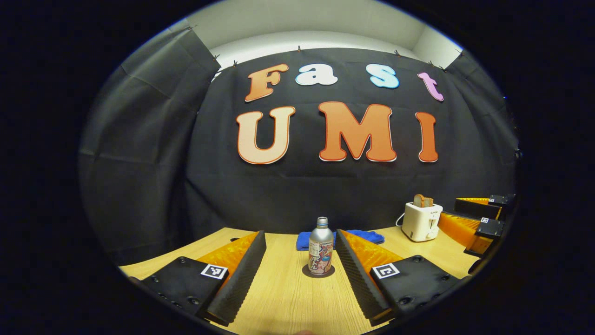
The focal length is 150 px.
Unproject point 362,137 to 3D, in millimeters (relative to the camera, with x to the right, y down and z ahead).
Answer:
(280, -157, 584)

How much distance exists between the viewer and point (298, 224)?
24.65 inches

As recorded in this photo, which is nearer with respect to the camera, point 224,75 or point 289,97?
point 289,97

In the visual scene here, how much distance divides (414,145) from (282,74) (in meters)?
0.89

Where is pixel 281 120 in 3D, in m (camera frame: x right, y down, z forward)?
(-0.073, -0.263, 0.667)

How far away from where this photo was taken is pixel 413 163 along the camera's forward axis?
574 millimetres

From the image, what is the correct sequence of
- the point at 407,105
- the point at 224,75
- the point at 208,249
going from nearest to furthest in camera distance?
the point at 208,249, the point at 407,105, the point at 224,75

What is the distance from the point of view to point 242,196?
65.3cm

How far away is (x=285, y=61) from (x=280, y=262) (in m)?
1.27

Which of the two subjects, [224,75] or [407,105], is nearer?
[407,105]

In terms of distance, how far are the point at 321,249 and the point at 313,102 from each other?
2.265 ft

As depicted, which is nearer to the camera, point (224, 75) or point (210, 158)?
point (210, 158)

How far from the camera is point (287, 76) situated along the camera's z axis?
0.74 meters

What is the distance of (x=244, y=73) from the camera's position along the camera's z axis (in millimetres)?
839

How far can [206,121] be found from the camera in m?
0.74

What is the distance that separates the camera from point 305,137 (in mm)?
634

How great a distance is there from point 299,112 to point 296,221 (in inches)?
22.49

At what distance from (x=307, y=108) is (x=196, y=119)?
707 millimetres

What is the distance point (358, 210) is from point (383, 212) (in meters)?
0.14

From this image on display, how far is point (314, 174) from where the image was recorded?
24.10 inches

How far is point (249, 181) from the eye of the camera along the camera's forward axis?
650 mm

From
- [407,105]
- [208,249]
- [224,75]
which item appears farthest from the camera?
[224,75]

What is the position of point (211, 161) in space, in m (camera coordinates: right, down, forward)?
(-0.448, -0.048, 0.688)
